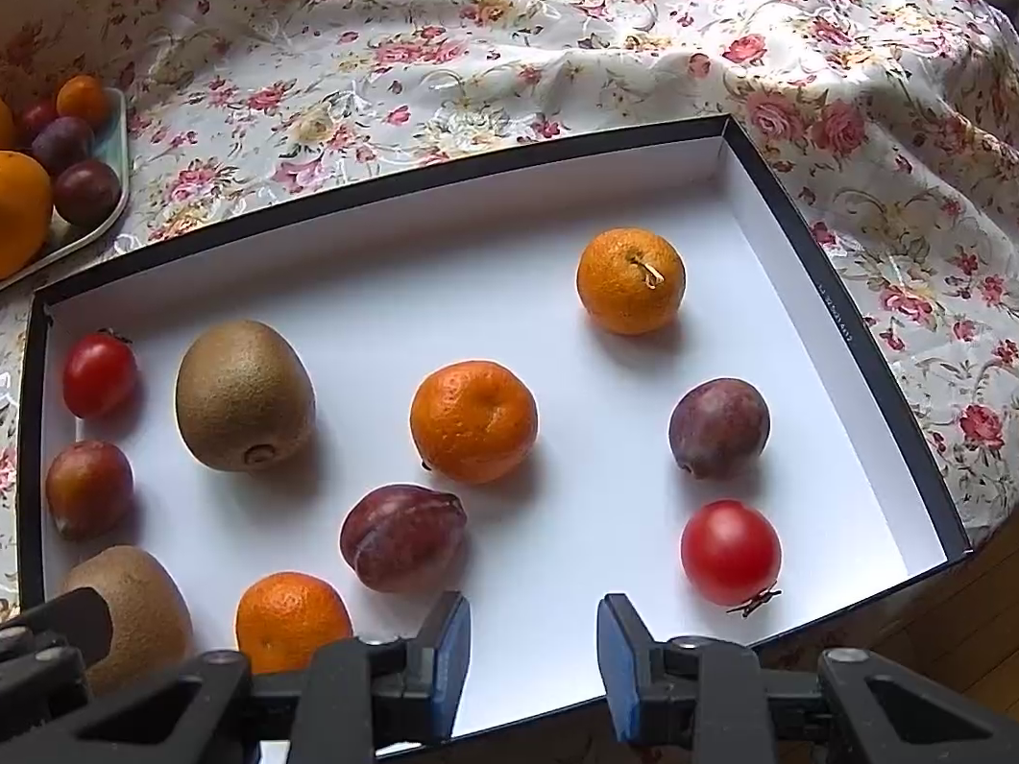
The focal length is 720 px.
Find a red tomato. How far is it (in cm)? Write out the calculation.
Pixel: (731, 552)
Edge pixels: (705, 600), (754, 510)
Span in pixels = sqrt((754 - 705)^2 + (600 - 510)^2) = 102 px
Physical span ≈ 3.3 cm
Depth = focal length * physical span / span in pixels = 720 * 3.3 / 102 = 23.3 cm
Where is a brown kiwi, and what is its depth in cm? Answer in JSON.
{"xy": [133, 603], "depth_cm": 19.7}
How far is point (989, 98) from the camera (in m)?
0.322
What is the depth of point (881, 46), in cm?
29.5
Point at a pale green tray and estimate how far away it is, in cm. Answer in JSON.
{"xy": [37, 267], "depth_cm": 29.2}
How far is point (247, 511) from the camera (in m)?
0.246
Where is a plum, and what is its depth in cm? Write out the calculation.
Pixel: (402, 536)
Edge pixels: (339, 538), (465, 538)
Span in pixels = 465 - 339 = 126 px
Physical span ≈ 4.0 cm
Depth = focal length * physical span / span in pixels = 720 * 4.0 / 126 = 22.9 cm
